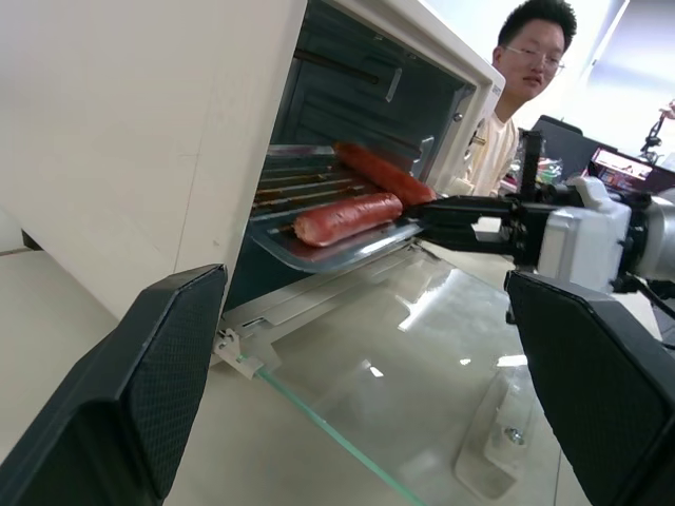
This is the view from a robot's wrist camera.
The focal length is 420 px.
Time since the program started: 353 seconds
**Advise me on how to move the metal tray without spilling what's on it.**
Keep it level and move slowly.

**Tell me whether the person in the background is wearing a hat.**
No, no hat.

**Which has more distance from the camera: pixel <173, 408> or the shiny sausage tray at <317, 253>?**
the shiny sausage tray at <317, 253>

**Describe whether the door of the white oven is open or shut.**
The oven door is open.

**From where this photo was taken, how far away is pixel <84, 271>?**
21 cm

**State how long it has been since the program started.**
353 seconds

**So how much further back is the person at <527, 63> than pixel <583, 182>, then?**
70 cm

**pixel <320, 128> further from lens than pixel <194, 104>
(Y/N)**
Y

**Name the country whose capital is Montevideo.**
Montevideo is the capital of Uruguay.

